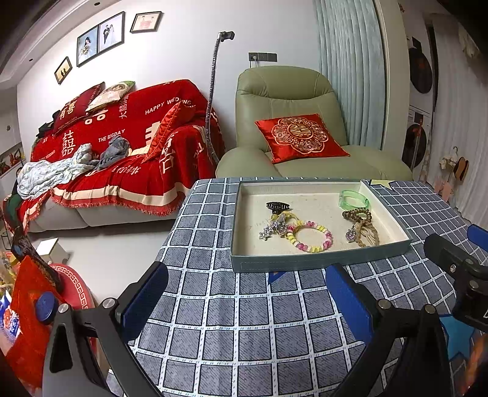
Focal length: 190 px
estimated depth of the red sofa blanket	34 inches
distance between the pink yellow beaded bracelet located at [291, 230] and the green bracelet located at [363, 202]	8 inches
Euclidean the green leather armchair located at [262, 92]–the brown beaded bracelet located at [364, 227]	44 inches
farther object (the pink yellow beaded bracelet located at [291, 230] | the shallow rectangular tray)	the shallow rectangular tray
